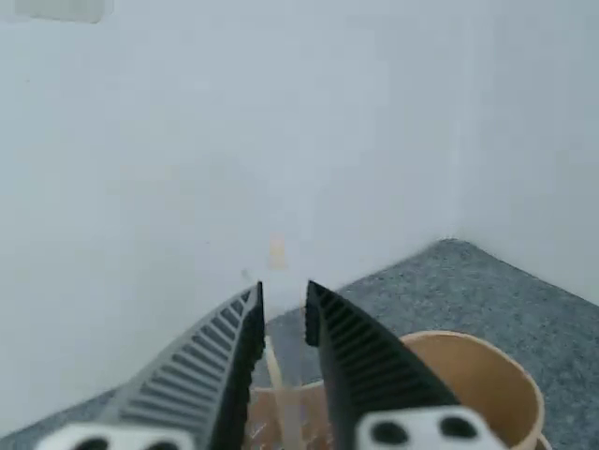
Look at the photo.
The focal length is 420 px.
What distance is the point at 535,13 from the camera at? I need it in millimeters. ~496 millimeters.
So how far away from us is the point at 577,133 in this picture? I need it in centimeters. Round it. ~50 centimeters.
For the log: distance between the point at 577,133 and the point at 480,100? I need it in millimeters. ~126 millimeters.
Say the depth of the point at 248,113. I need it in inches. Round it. ~15 inches.
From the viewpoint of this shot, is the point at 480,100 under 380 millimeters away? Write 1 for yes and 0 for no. 0
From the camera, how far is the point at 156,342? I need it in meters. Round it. ~0.42 meters.
